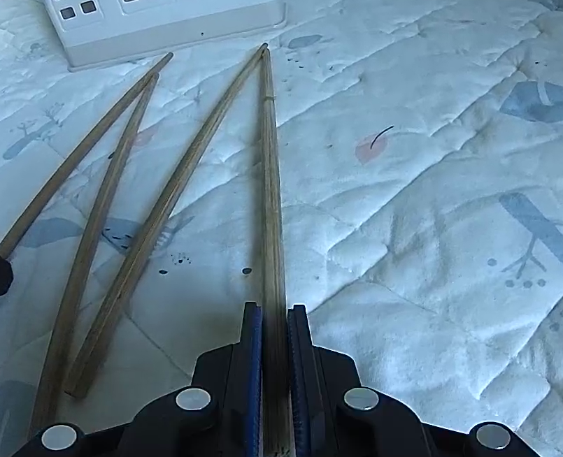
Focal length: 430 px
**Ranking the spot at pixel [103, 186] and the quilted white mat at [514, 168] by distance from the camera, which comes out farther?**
the spot at pixel [103, 186]

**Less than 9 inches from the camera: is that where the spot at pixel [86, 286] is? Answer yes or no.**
yes

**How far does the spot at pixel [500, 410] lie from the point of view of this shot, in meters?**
0.104 meters

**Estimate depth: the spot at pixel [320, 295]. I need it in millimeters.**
141 millimeters

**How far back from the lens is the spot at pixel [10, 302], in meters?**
0.160 meters

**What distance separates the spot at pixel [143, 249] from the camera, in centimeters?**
16.4 centimeters

